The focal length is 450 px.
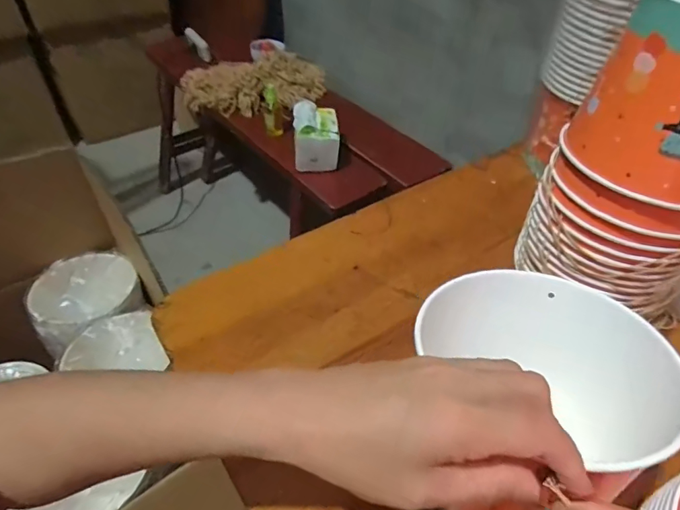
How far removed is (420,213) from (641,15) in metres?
0.315

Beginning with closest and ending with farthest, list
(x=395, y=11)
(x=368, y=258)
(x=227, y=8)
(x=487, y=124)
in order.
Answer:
(x=368, y=258) < (x=487, y=124) < (x=395, y=11) < (x=227, y=8)

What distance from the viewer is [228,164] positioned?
170.8 centimetres

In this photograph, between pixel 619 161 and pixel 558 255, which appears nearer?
pixel 619 161

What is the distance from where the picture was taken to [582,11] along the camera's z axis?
50.6 centimetres

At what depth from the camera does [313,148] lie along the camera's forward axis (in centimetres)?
95.9

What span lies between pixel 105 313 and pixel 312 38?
1.203m

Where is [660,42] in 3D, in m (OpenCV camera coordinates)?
(0.239, -0.158, 0.319)

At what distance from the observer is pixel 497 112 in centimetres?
107.5

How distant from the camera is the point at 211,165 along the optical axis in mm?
1662

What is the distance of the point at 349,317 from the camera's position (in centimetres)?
48.0

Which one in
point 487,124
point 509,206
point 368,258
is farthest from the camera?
point 487,124

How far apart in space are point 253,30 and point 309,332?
55.36 inches

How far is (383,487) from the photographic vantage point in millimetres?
197

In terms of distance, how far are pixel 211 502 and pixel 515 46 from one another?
105.6cm

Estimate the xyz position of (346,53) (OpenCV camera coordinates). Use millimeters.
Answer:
(23, -651, 1443)

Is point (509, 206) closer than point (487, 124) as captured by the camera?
Yes

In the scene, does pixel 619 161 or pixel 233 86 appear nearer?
pixel 619 161

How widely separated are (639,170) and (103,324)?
774mm

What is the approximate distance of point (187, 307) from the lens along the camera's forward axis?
1.535ft

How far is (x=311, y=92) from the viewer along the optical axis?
1219mm

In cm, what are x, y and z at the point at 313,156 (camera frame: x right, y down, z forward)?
(-5.7, -21.3, 96.8)

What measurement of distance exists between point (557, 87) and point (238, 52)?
125.6cm
